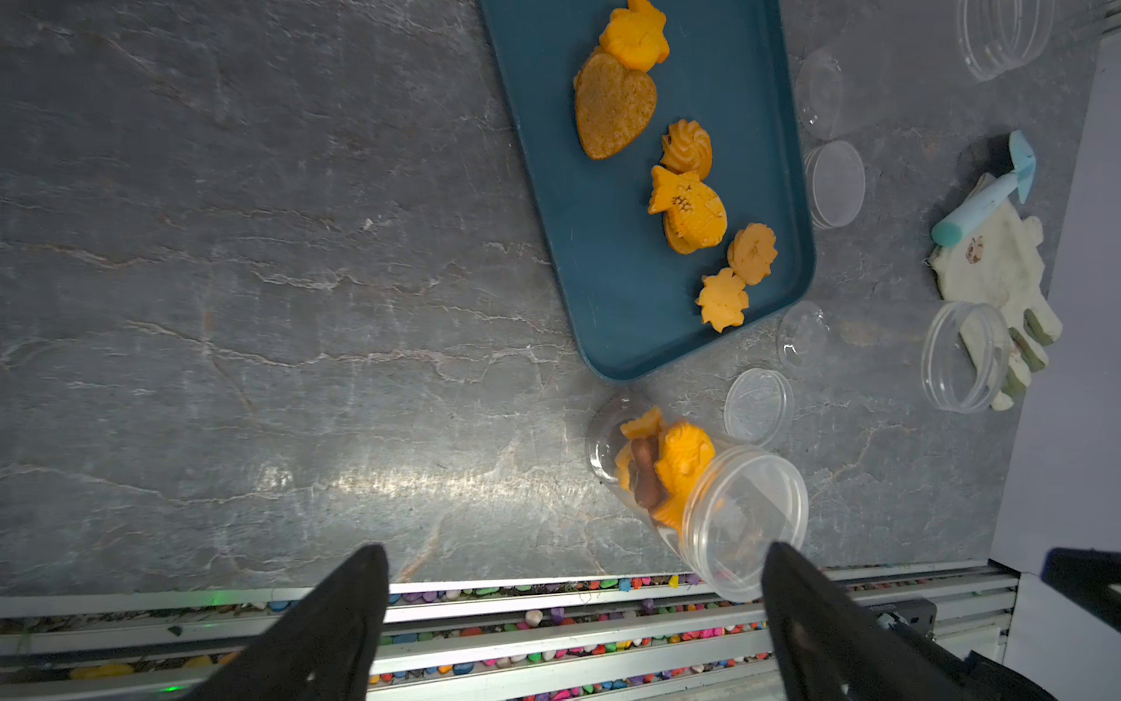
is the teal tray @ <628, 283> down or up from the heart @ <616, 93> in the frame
down
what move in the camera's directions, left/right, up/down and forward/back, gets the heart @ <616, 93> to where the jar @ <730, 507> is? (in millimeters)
42 mm right, 202 mm down, 56 mm back
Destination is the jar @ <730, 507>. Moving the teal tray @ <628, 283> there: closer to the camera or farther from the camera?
closer
